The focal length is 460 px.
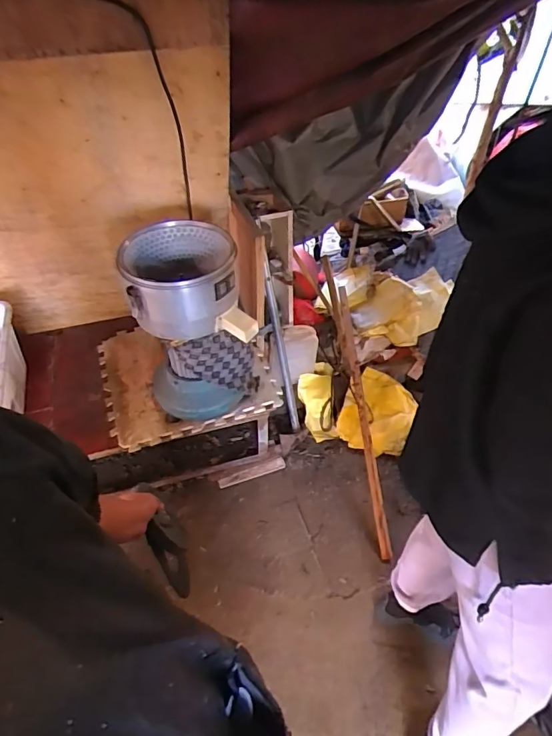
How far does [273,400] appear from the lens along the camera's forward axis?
162.0 cm

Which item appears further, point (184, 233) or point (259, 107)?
point (259, 107)

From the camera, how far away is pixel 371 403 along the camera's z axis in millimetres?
2013

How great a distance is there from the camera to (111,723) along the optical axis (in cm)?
27.9

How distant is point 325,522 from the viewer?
1.689 m

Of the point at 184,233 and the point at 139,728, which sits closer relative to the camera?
the point at 139,728

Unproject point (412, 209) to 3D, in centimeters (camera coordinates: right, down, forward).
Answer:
(72.0, -84.0, 243.5)

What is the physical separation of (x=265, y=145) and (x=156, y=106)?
458 millimetres

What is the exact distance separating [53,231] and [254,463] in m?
1.130

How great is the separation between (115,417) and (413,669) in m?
1.201

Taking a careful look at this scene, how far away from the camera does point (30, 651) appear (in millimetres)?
243

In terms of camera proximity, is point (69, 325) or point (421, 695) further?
point (69, 325)

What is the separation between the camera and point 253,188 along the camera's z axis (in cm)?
194.7

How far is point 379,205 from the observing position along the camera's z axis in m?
2.272

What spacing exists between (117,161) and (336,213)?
37.60 inches

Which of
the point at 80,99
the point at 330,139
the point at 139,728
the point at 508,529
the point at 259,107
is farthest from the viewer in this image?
the point at 330,139

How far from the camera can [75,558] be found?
0.991 ft

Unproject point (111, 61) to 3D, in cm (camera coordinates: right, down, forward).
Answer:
(-47.1, -88.0, 132.1)

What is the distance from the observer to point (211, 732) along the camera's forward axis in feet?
1.272

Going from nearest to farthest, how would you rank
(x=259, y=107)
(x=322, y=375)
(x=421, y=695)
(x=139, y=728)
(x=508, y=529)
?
(x=139, y=728) < (x=508, y=529) < (x=421, y=695) < (x=259, y=107) < (x=322, y=375)

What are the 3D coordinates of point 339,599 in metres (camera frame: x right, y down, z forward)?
(0.204, 0.741, 1.475)

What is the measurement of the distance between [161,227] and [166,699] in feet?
4.024
